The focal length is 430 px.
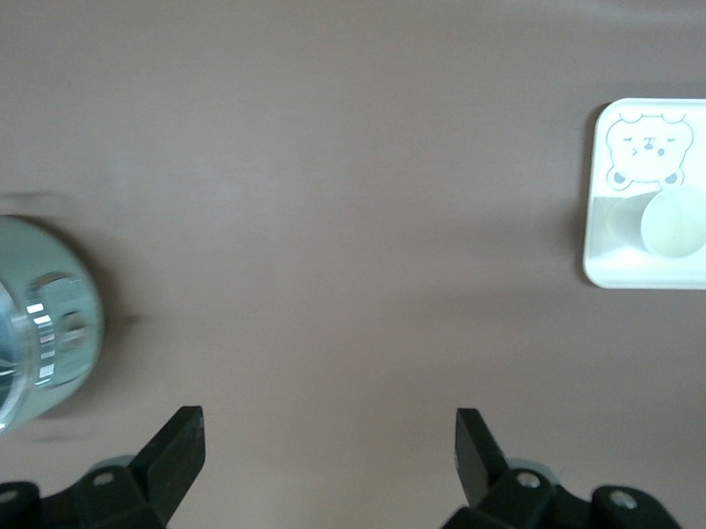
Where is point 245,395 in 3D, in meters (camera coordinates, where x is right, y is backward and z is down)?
(-0.144, -0.552, 0.163)

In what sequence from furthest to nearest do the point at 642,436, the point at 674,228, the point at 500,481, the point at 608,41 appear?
the point at 642,436
the point at 608,41
the point at 674,228
the point at 500,481

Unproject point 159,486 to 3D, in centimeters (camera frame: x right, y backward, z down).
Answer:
(-5.6, -12.0, 6.1)

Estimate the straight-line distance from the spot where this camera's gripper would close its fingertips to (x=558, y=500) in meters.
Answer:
0.085

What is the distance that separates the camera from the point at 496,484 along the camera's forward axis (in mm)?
110

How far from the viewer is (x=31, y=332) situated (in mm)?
410

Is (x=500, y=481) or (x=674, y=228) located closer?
(x=500, y=481)

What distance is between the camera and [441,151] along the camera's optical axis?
50.7 cm

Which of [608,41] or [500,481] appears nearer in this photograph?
[500,481]

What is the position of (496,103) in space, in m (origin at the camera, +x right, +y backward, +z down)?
(0.165, -0.499, -0.195)

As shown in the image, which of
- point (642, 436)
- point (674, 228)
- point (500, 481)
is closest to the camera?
point (500, 481)

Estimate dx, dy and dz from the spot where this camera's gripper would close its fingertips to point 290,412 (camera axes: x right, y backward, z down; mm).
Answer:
(-75, -391, 125)

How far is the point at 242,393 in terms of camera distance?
55.2 centimetres

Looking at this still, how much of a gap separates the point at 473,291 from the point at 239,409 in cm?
33.6

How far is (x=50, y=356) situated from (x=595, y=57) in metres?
0.678

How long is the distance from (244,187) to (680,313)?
56.4 centimetres

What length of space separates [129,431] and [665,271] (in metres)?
0.711

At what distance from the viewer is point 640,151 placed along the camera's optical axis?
50.3 centimetres

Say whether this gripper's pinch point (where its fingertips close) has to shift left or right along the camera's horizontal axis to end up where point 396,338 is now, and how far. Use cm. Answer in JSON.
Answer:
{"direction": "right", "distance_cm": 6.1}

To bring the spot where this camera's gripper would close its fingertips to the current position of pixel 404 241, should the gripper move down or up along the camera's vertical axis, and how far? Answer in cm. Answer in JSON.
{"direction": "up", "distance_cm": 9.6}

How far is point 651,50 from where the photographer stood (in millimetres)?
490

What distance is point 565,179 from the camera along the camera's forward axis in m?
0.511

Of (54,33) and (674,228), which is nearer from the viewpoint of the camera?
(674,228)

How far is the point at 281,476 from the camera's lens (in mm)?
568

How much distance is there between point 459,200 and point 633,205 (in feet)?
0.614

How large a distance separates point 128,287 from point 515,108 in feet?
1.703

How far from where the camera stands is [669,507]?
569 mm
